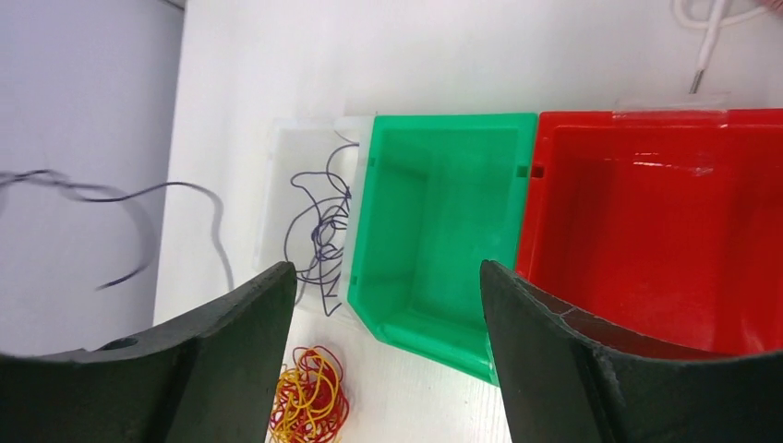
Based on the photo, the length of the green box at (447, 161) is estimated at 17.7 centimeters.
